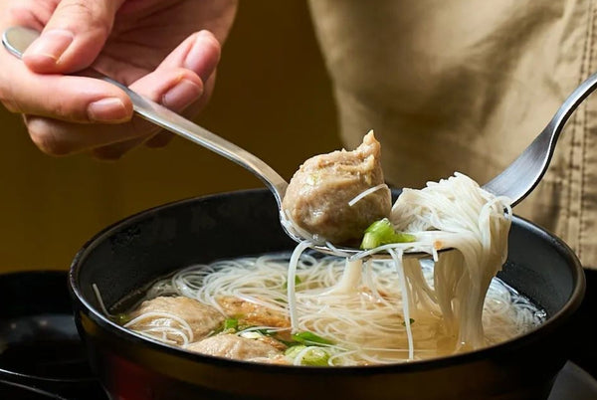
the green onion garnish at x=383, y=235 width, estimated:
0.009 m
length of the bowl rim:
0.153 m
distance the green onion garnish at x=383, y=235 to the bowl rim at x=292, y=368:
0.094 m
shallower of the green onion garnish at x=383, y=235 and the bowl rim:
The bowl rim
